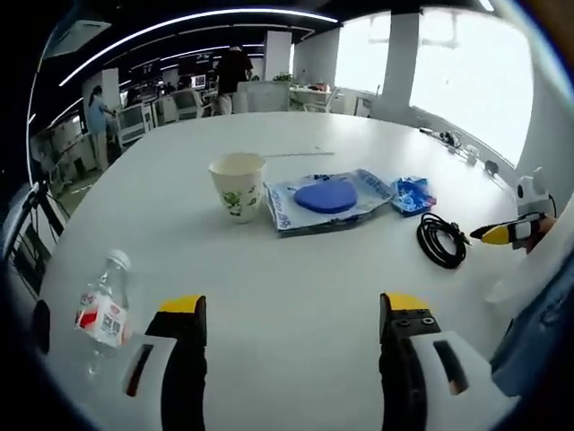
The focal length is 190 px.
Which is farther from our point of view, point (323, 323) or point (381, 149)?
point (381, 149)

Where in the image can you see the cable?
[441,241]

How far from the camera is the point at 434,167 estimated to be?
525 millimetres

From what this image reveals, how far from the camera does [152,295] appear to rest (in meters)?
0.159

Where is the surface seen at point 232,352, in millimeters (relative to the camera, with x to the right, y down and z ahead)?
(-56, 127, 132)

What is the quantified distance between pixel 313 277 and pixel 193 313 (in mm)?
146

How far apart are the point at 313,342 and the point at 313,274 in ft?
0.261

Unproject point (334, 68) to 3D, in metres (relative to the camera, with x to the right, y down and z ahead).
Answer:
(0.978, -3.407, 3.451)

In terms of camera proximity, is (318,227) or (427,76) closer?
(318,227)

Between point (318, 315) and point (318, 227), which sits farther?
point (318, 227)

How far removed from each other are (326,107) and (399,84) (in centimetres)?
122.6

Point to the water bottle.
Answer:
(106, 310)

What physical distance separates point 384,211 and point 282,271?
0.685 feet

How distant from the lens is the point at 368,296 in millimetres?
185

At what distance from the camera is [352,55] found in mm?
2806

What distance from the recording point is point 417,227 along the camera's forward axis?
27.6cm

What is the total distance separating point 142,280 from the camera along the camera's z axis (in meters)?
0.169

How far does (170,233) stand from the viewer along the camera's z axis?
9.24 inches

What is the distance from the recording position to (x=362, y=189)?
1.058ft

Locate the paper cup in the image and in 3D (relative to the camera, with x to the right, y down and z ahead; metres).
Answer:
(238, 185), at (-0.066, -0.033, 0.216)
